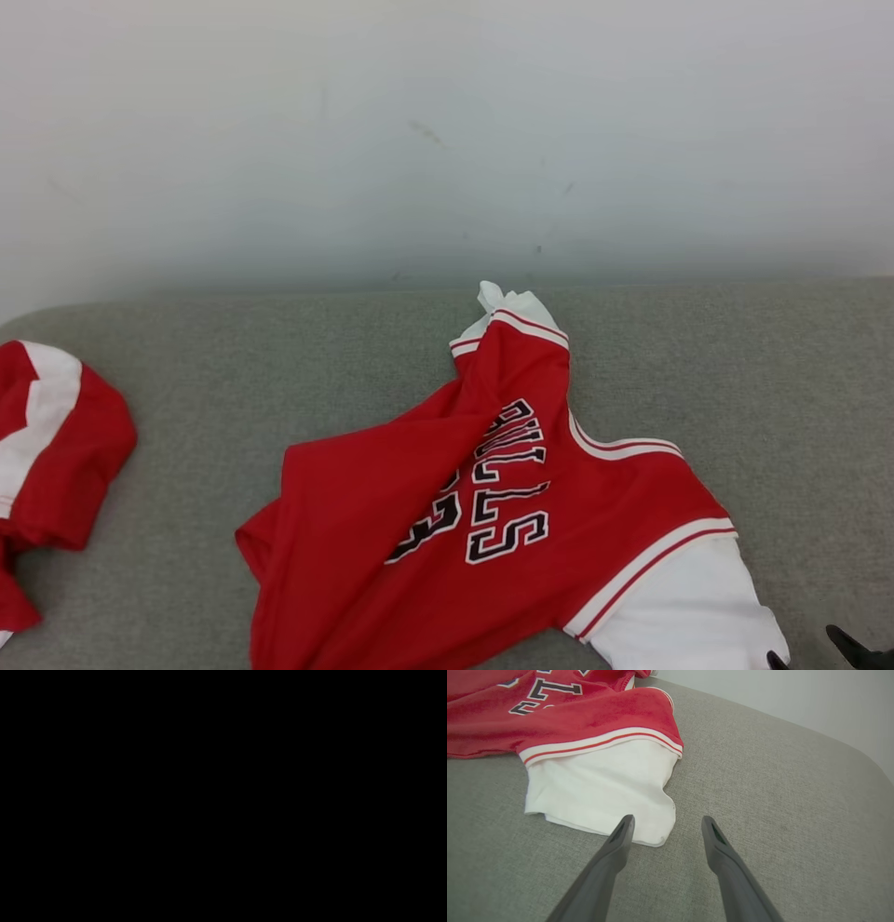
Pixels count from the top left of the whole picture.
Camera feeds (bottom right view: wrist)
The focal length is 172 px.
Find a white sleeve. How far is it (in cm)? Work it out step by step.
Pixel: (600, 793)
Edges: (528, 786), (666, 794)
Apparent size = √((666 - 528)² + (794 - 786)²) = 138 px
Real size ≈ 12.0 cm
Distance = focal length · real size / apparent size = 172 · 12.0 / 138 = 15.0 cm
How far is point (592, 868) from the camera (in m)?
0.069
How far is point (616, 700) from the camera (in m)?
0.174
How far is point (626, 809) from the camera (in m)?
0.152
